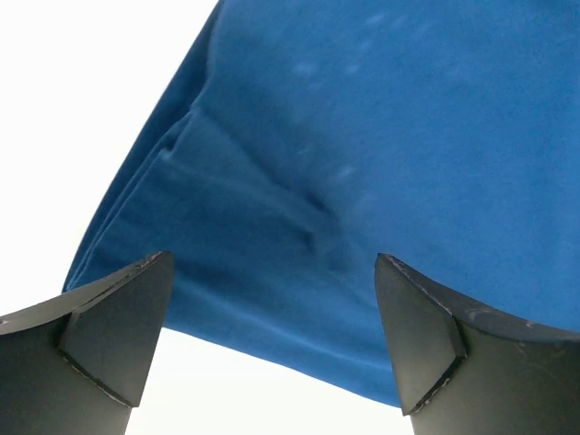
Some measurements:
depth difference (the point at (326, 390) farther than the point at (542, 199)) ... 0.058 m
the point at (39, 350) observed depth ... 0.070 m
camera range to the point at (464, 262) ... 0.218 m
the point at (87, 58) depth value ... 0.133 m
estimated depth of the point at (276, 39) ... 0.140 m
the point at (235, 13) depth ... 0.132 m
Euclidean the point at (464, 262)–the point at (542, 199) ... 0.055 m
